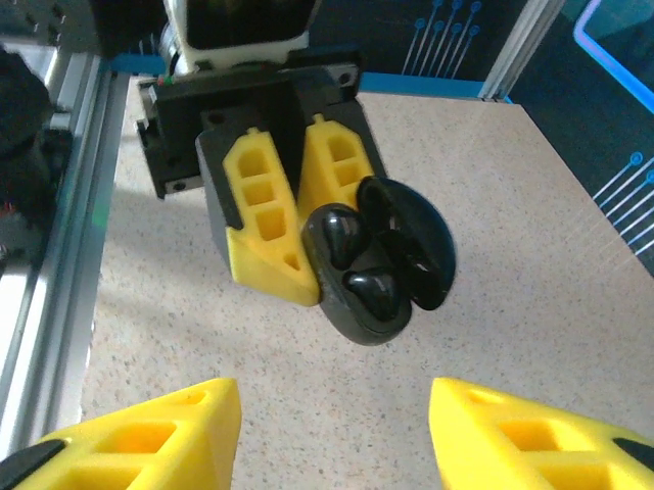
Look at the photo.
In a straight line, how far is the black earbud at pixel (345, 234) from the fingertips (inches)? A rough figure will do. Digits only.
2
